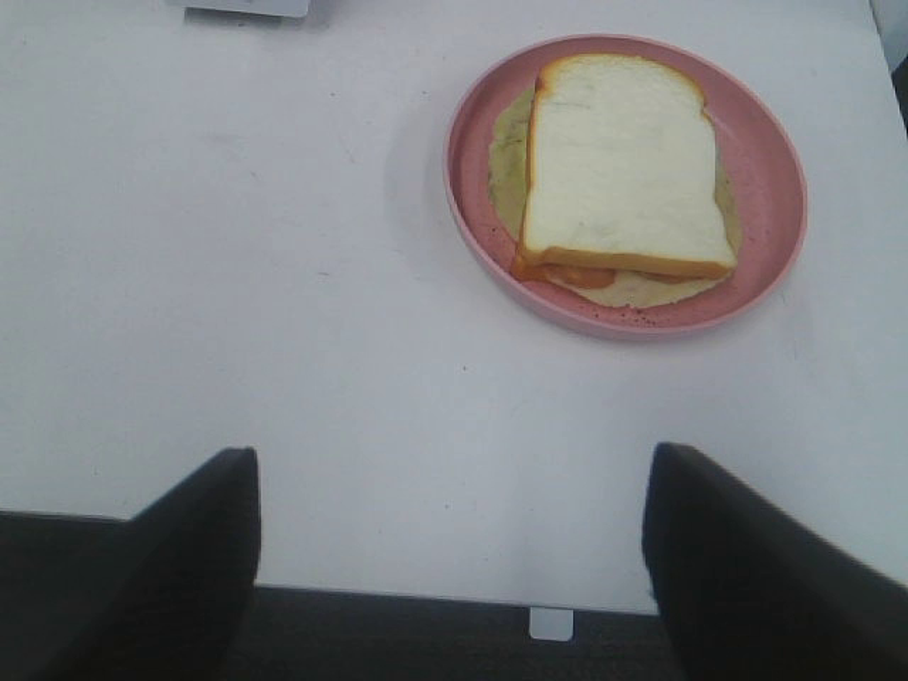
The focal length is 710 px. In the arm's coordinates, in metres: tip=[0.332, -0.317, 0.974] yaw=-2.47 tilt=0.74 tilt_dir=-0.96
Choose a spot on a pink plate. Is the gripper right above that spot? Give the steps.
Pink plate: pixel (761, 163)
Spot straight below the gripper: (412, 560)
Error right in the picture ≈ 0.205 m
Error up in the picture ≈ 0.228 m
Picture right, in the arm's axes = (cos(yaw), sin(yaw)) = (cos(-2.47), sin(-2.47)) = (-0.783, -0.622)
Picture up, in the arm's axes = (-sin(yaw), cos(yaw)) = (0.622, -0.783)
Move = error right × picture right + error up × picture up = 0.205 × (-0.783, -0.622) + 0.228 × (0.622, -0.783) = (-0.019, -0.306) m
Target = tip + move = (0.332, -0.317) + (-0.019, -0.306) = (0.313, -0.623) m
Distance to move = √((-0.019)² + (-0.306)²) = 0.307 m
Lined up (within 0.02 m)? 0.307 ≥ 0.02, so no
